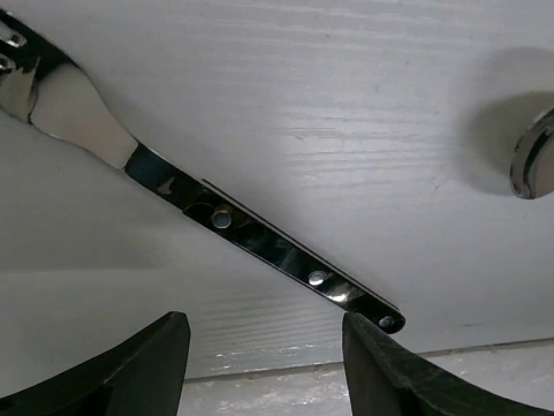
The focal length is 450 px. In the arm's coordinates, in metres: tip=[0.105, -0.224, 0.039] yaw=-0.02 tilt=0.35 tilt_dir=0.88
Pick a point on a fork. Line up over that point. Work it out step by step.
Fork: pixel (29, 80)
Where the gripper would land: (246, 267)
Gap right in the image ≈ -0.055 m
Gap up in the image ≈ 0.073 m
Image right, in the arm's axes = (cos(yaw), sin(yaw)) = (cos(-0.02), sin(-0.02)) = (1.000, -0.020)
Image up, in the arm's axes = (-sin(yaw), cos(yaw)) = (0.020, 1.000)
Move = gap right × image right + gap up × image up = -0.055 × (1.000, -0.020) + 0.073 × (0.020, 1.000) = (-0.054, 0.074) m
Goal = tip + move = (0.105, -0.224) + (-0.054, 0.074) = (0.051, -0.150) m
Length of the move = √((-0.054)² + 0.074²) = 0.092 m
Lined up to begin with (within 0.02 m)? 0.092 ≥ 0.02, so no
